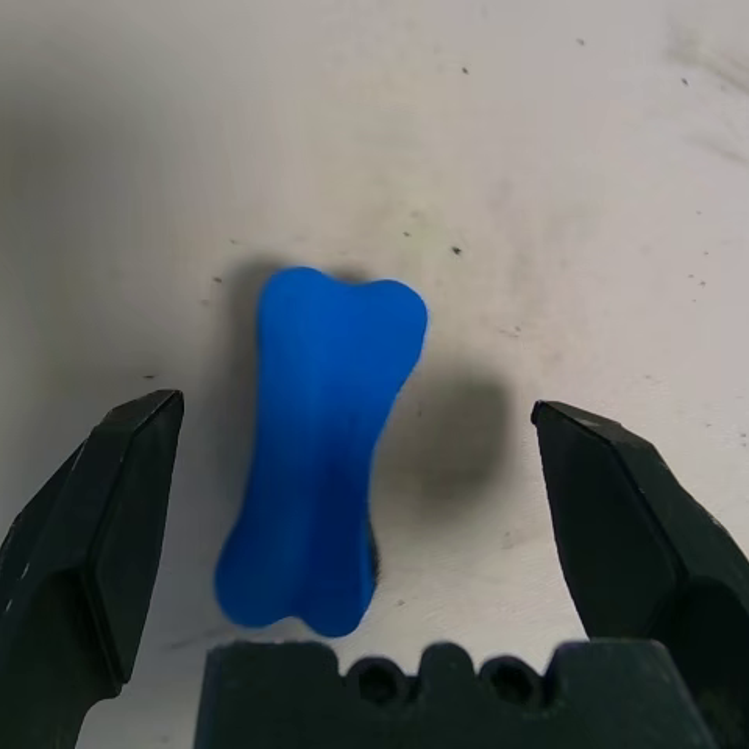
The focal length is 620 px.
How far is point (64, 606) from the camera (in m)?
0.077
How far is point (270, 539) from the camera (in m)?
0.126
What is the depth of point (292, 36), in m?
0.138
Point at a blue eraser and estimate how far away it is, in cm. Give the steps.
Location: (340, 344)
Endpoints: (295, 615), (347, 283)
Span in the image = √((347 − 295)² + (615 − 283)²) = 336 px
Physical span ≈ 7.0 cm
Distance from the camera = focal length × physical span ÷ span in the image = 620 × 7.0 ÷ 336 = 12.9 cm
